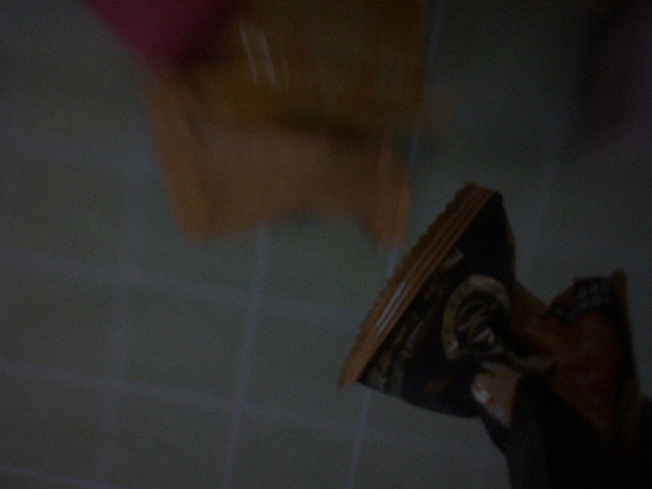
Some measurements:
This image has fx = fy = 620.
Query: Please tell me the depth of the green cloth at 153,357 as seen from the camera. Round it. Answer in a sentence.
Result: The green cloth at 153,357 lies at roughly 26cm from the camera.
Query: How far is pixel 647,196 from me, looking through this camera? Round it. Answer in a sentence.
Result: The camera's distance to pixel 647,196 comes out to 25cm.
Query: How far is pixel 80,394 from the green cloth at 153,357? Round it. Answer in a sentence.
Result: A string stretched from pixel 80,394 to the green cloth at 153,357 would measure 3cm.
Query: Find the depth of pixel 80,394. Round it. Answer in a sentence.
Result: The camera depth at pixel 80,394 is 26cm.
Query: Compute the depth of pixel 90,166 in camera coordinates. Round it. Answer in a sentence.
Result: Seen from the camera, pixel 90,166 lies at a depth of 25cm.
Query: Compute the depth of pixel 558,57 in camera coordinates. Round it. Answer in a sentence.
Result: The estimated depth of pixel 558,57 from the camera is 25cm.
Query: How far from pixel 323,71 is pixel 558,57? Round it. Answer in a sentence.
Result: The distance separating pixel 558,57 and pixel 323,71 is roughly 10cm.
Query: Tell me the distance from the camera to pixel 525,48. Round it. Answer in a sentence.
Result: The camera is separated from pixel 525,48 by 24cm.
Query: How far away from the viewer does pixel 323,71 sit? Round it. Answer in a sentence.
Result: The photo places pixel 323,71 at a depth of 21cm.
